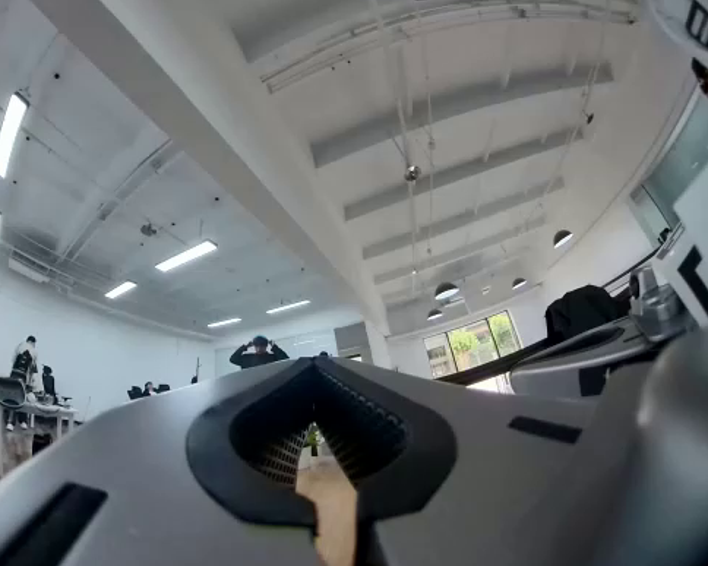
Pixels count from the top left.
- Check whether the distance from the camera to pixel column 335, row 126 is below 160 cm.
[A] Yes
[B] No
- [B]
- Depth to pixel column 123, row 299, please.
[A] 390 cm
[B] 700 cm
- [A]
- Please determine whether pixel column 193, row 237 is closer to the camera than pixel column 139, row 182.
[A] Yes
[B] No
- [B]
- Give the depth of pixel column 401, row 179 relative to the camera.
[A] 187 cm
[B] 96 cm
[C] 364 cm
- [C]
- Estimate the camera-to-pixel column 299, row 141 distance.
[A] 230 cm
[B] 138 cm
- [A]
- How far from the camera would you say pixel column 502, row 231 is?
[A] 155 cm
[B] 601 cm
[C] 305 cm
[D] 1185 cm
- [B]
